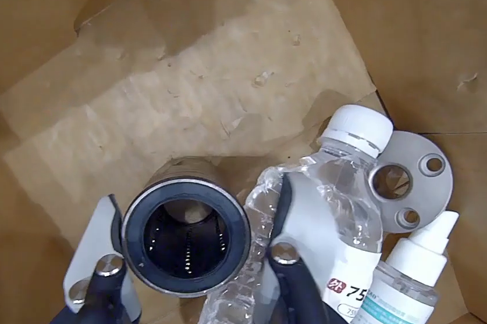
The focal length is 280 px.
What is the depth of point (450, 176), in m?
0.13
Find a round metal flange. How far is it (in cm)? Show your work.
Location: (416, 180)
Edges: (393, 131), (427, 225)
Size in the image = √((427 − 393)² + (225 − 131)²) = 100 px
Actual size ≈ 5.3 cm
Distance = focal length × actual size ÷ size in the image = 280 × 5.3 ÷ 100 = 14.8 cm
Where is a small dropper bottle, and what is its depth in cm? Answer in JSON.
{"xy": [408, 291], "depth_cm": 15.1}
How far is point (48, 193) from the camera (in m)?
0.17
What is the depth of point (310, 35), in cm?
15.6
